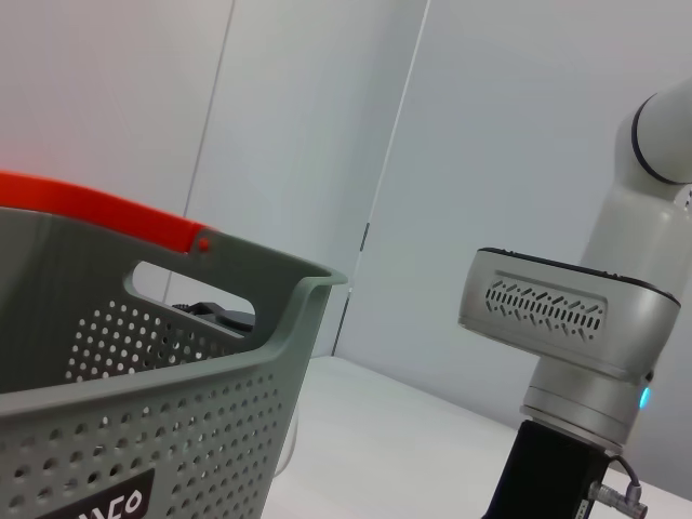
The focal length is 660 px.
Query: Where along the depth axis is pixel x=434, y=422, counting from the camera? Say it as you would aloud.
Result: thirty-two inches
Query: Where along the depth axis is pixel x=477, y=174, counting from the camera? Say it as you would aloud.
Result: thirty-six inches
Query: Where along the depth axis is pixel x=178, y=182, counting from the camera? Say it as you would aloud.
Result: twenty-four inches
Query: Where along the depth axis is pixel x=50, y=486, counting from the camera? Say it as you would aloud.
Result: nine inches
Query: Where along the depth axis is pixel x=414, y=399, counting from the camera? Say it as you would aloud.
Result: thirty-five inches
